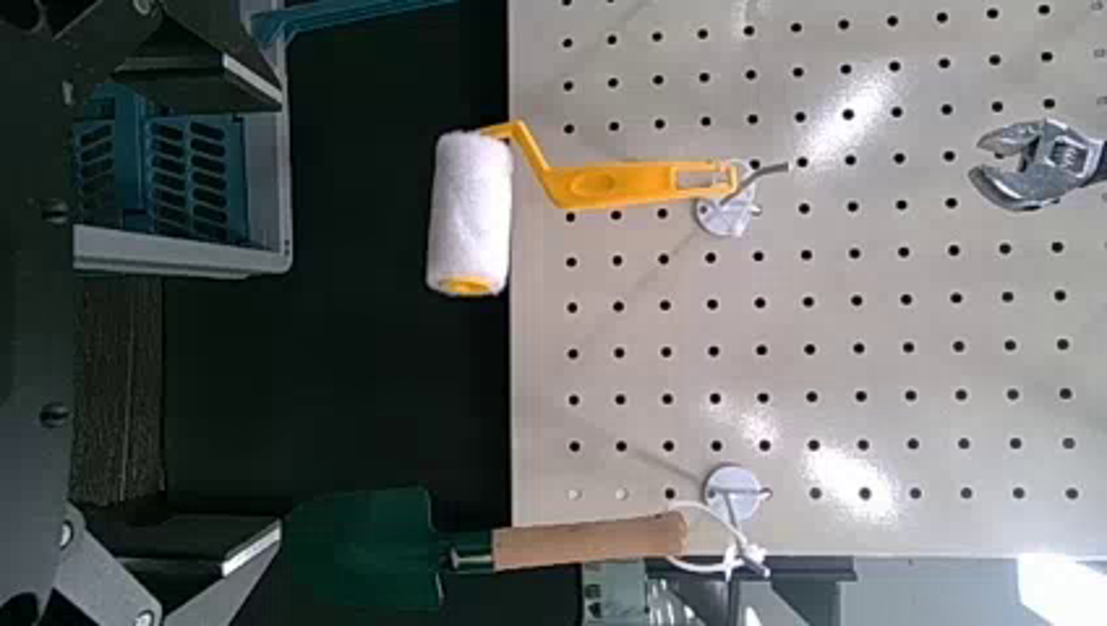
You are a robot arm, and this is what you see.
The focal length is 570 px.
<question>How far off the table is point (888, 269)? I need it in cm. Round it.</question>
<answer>about 3 centimetres</answer>
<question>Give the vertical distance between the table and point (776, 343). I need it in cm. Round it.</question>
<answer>about 3 centimetres</answer>
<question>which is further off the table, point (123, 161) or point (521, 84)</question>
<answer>point (123, 161)</answer>
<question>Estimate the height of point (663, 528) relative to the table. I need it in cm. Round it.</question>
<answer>about 12 centimetres</answer>
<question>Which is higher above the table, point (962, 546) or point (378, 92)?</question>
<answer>point (962, 546)</answer>
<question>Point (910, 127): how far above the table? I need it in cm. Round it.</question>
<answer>about 3 centimetres</answer>
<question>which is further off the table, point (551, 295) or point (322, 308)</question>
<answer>point (551, 295)</answer>
